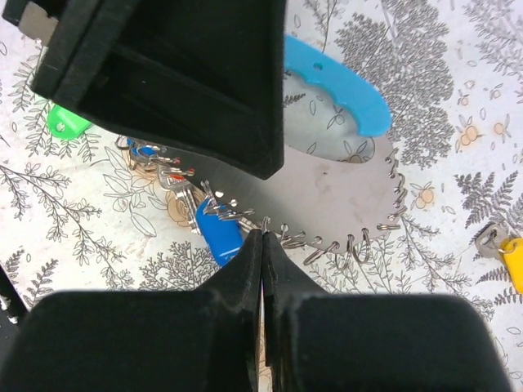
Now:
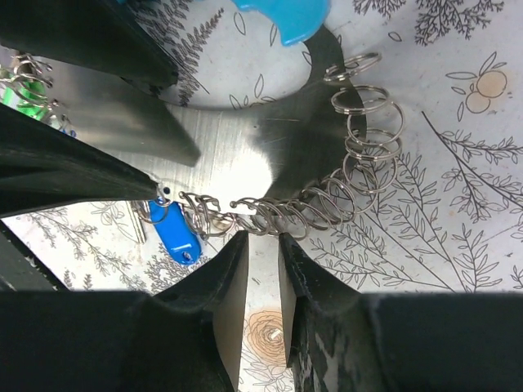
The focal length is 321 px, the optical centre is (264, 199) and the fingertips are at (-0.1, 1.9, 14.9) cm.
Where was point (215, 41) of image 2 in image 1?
[292, 109]
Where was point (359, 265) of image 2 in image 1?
[339, 288]
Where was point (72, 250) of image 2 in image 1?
[48, 227]
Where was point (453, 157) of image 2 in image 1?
[405, 229]
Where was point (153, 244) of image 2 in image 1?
[166, 242]
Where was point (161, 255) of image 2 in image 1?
[169, 253]
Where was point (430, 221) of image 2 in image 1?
[386, 265]
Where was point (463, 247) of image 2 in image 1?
[399, 285]
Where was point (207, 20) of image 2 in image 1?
[292, 95]
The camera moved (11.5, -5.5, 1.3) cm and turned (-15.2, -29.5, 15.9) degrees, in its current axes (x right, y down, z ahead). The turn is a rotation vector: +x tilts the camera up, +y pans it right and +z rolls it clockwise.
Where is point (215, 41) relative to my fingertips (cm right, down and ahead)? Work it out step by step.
Match in image 1: (292, 109)
Lens distortion: small
With the camera's turn undone = (292, 109) rotated by (15.2, 29.5, -15.9) degrees = (448, -58)
Disparity in x = 448 - 215 = 233 px
Pixels from centre = 448 - 264 = 184 px
Depth = (focal length · move right - pixels from centre · move ahead) / disparity = (321 · 11.5 - 184 · 1.3) / 233 = (3691.5 - 239.2) / 233 = 3452.3 / 233 = 14.8 cm
Right of the camera = (x - centre x) · depth / focal length = (215 - 264) · 14.8 / 321 = -2.3 cm
Down from the camera = (y - centre y) · depth / focal length = (41 - 199) · 14.8 / 321 = -7.3 cm
From the fingertips = (right, down, depth) - fingertips = (-2.3, -7.3, 14.8) - (-0.1, 1.9, 14.9) = (-2.2, -9.2, -0.1) cm
If I closed now, would that point be between the fingertips? no
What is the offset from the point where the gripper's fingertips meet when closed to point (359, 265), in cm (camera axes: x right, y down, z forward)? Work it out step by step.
Match in image 1: (339, 288)
Lens distortion: small
With the camera's turn undone = (339, 288) rotated by (15.2, 29.5, -15.9) degrees = (569, 155)
Disparity in x = 569 - 359 = 210 px
Pixels from centre = 569 - 264 = 305 px
Depth = (focal length · move right - pixels from centre · move ahead) / disparity = (321 · 11.5 - 305 · 1.3) / 210 = (3691.5 - 396.5) / 210 = 3295 / 210 = 15.7 cm
Right of the camera = (x - centre x) · depth / focal length = (359 - 264) · 15.7 / 321 = 4.6 cm
Down from the camera = (y - centre y) · depth / focal length = (265 - 199) · 15.7 / 321 = 3.2 cm
From the fingertips = (right, down, depth) - fingertips = (4.6, 3.2, 15.7) - (-0.1, 1.9, 14.9) = (4.7, 1.3, 0.8) cm
If I closed now, would that point be between the fingertips? maybe
